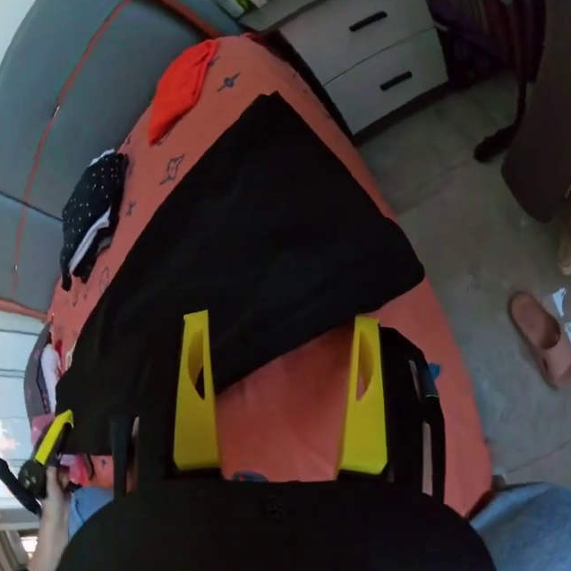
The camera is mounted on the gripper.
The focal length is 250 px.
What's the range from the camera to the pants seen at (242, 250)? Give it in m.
around 0.253 m

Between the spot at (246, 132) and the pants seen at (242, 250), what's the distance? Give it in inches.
around 5.9 in

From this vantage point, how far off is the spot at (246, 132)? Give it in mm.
around 274 mm

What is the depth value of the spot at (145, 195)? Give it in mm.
around 462 mm

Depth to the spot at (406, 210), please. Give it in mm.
around 769 mm

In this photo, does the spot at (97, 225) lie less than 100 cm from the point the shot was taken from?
yep

